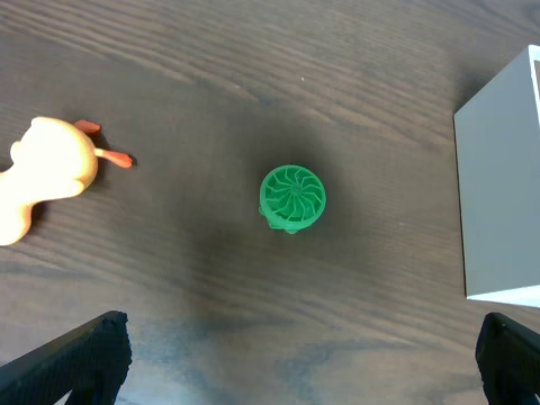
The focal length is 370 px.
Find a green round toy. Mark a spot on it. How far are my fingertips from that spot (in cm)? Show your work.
Where the fingertips would meet: pixel (295, 332), depth ≈ 9.5 cm
Green round toy: pixel (291, 187), depth ≈ 28.3 cm
Ahead = object depth − fingertip depth = 28.3 − 9.5 = 18.8 cm
Right of the fingertips ≈ -0.4 cm
Down from the fingertips ≈ -4.6 cm
Distance = √(ahead² + right² + down²) = √(18.8² + (-0.4)² + (-4.6)²) = 19.4 cm
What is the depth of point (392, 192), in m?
0.330
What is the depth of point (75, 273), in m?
0.256
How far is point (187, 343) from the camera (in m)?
0.256
